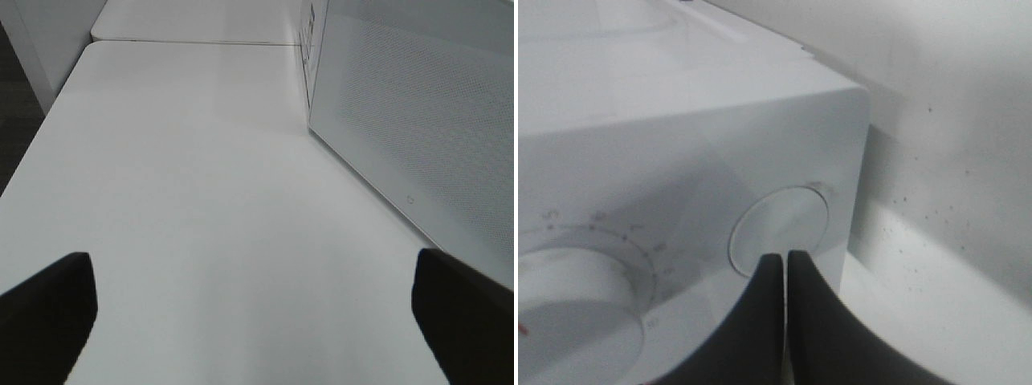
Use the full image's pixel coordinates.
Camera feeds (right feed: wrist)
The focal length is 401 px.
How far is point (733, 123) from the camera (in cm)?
9.5
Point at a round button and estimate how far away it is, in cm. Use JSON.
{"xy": [779, 225], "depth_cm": 11.9}
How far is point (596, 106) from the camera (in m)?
0.09
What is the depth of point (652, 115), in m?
0.09
